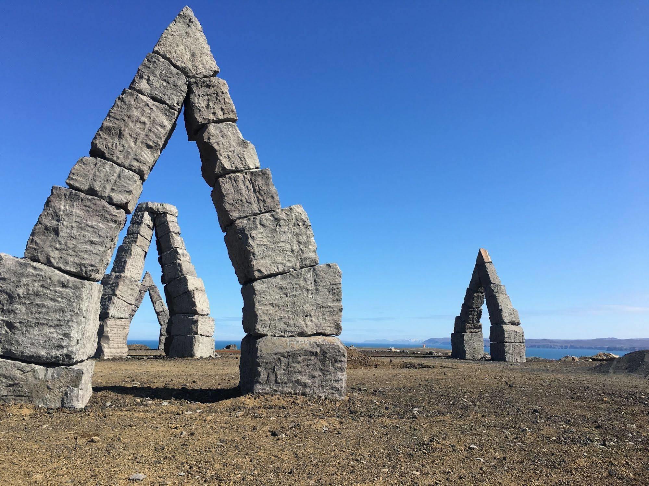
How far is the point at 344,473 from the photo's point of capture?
3.42 meters

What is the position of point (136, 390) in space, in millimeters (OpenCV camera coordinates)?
(-2689, 2118, 6516)

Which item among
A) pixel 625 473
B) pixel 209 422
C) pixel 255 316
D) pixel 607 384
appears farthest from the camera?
pixel 607 384

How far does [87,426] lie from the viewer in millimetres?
4453

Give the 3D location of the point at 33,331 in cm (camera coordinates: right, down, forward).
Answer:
(-331, 101, 518)

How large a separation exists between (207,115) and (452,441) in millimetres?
5113

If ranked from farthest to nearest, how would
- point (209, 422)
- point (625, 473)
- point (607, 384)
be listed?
point (607, 384)
point (209, 422)
point (625, 473)

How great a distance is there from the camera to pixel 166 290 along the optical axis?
15266 millimetres

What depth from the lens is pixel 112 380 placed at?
26.5ft

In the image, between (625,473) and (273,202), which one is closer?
(625,473)

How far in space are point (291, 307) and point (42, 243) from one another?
3078 mm

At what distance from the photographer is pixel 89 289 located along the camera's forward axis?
5484 millimetres

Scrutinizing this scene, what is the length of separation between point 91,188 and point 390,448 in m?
4.57

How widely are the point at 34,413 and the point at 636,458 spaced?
5917 millimetres

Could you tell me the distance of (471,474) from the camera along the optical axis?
11.5 feet

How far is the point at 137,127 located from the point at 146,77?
74 cm

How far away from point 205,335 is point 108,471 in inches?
462

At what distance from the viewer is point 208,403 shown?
5.78 meters

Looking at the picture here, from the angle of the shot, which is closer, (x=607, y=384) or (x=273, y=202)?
(x=273, y=202)

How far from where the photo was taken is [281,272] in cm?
617

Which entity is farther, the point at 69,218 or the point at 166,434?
the point at 69,218

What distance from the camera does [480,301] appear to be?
19.2 m

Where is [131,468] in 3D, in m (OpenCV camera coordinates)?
(-1.43, 1.68, 3.38)
